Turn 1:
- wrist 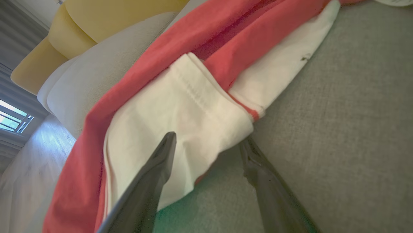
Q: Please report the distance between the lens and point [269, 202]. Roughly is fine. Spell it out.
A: Sixty-two millimetres.
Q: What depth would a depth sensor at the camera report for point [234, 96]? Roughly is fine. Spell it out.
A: One hundred fourteen millimetres.
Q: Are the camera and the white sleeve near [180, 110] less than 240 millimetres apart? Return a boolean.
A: True
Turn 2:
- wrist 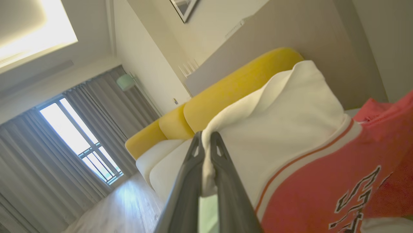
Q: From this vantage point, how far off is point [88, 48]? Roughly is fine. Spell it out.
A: Two thousand six hundred thirty-three millimetres.
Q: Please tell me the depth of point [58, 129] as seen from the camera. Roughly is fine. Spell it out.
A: Two thousand eight hundred sixteen millimetres.
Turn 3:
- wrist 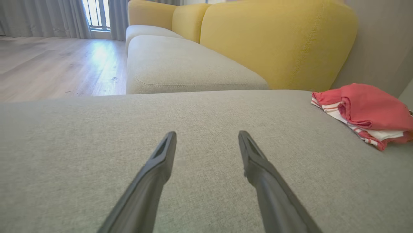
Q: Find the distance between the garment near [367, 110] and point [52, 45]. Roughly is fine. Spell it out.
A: Three thousand one hundred twenty-eight millimetres.
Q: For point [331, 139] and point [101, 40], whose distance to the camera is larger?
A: Point [101, 40].
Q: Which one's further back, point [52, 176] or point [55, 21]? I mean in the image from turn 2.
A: Point [52, 176].
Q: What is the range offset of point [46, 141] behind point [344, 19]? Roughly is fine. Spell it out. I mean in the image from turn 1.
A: One thousand six hundred millimetres.
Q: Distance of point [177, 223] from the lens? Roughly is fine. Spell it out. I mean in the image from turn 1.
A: Ninety-three millimetres.
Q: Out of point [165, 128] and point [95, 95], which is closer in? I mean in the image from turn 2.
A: Point [165, 128].
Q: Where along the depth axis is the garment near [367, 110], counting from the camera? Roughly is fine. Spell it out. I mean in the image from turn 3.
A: Two hundred eighty-eight millimetres.
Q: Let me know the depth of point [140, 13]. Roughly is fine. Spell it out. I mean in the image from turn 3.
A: Two thousand one hundred one millimetres.
